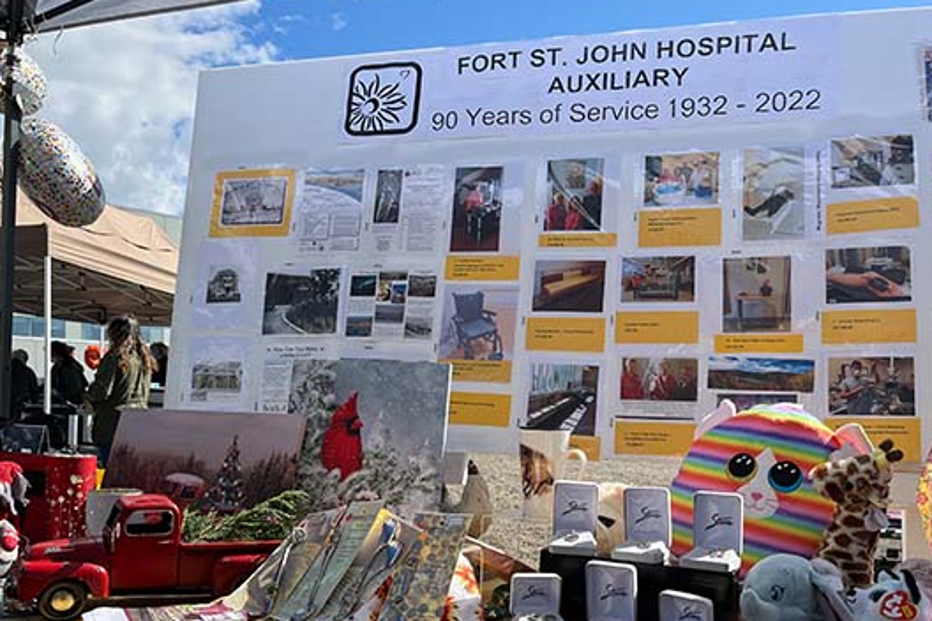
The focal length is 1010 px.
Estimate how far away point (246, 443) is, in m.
1.574
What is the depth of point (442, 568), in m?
1.221
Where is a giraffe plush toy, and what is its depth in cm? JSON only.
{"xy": [855, 508], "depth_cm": 121.2}
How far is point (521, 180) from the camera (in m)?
1.954
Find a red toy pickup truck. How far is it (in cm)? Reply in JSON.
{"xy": [129, 561], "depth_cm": 131.6}
